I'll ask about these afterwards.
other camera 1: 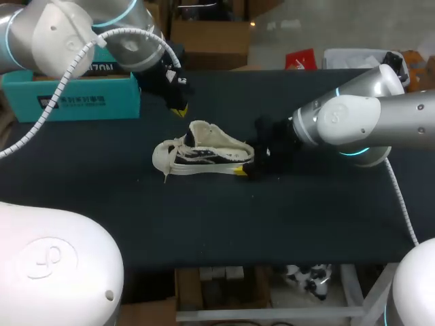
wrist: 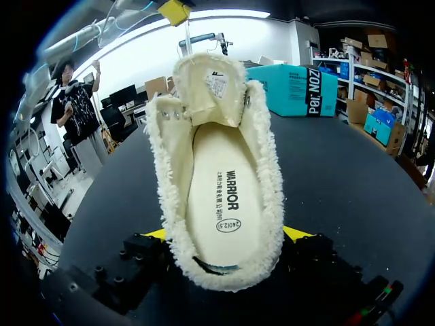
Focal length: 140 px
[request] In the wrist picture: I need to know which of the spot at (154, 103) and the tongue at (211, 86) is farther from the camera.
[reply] The tongue at (211, 86) is farther.
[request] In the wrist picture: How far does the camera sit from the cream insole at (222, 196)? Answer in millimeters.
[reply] Somewhere near 111 millimeters.
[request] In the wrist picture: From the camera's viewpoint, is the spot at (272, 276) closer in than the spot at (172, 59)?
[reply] Yes
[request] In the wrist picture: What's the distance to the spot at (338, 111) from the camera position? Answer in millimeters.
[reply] Estimated at 1837 millimeters.
